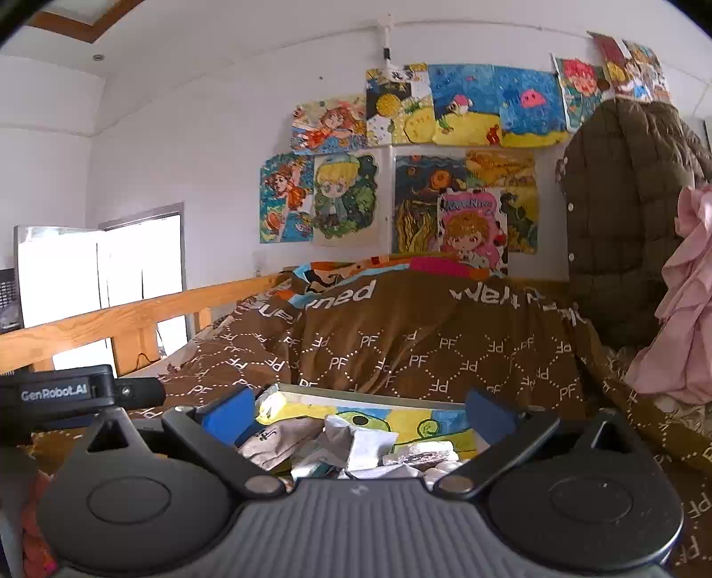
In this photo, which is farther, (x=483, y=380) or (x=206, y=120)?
(x=206, y=120)

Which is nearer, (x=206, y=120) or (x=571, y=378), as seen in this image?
(x=571, y=378)

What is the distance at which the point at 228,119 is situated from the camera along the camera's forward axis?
1.287 meters

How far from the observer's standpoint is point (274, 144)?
1.241m

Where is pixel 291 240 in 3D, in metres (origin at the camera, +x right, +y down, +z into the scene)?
(-0.276, -0.273, 1.289)

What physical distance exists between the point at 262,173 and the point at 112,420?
1.400m

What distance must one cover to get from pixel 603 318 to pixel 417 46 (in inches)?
47.17

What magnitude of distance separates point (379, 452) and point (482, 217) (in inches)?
37.43

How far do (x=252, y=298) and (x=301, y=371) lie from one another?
39.9cm

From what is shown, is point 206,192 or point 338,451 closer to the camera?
point 338,451

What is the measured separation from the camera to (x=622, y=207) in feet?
1.880

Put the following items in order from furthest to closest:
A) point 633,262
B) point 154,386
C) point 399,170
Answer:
point 399,170 → point 633,262 → point 154,386

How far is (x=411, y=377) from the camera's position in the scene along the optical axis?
58.8cm

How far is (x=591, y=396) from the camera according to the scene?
465mm

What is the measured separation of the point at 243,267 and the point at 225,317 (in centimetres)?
59.4

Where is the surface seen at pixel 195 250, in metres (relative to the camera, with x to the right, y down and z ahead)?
(-0.804, -0.281, 1.447)

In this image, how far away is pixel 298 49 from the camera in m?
1.134

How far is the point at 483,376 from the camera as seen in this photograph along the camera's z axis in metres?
0.564

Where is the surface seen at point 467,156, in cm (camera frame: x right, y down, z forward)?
(38.0, -54.4, 104.5)

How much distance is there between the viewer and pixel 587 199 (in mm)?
680

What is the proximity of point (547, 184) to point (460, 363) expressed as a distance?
2.693 feet

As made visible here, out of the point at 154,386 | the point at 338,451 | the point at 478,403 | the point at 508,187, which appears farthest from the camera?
the point at 508,187

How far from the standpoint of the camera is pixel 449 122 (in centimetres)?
103.7
